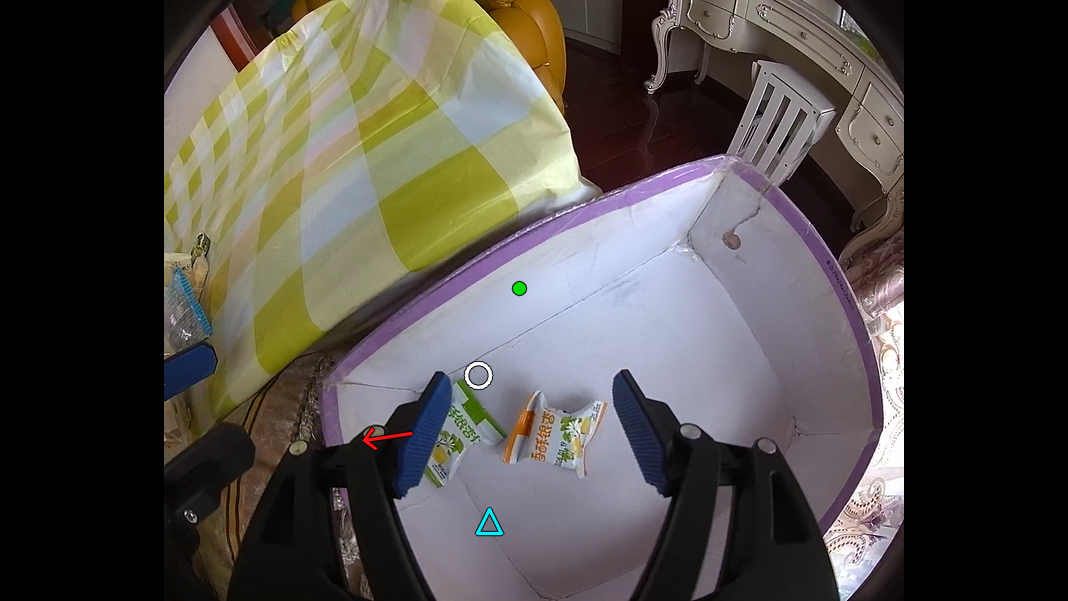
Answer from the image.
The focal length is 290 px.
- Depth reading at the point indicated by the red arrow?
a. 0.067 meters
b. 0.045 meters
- a. 0.067 meters
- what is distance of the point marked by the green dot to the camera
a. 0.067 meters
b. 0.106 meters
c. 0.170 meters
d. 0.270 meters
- c. 0.170 meters
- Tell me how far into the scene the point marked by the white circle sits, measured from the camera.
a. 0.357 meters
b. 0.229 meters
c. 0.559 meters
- b. 0.229 meters
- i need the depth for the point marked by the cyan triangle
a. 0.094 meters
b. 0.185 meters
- b. 0.185 meters
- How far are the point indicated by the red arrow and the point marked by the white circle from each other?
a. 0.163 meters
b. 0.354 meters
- a. 0.163 meters
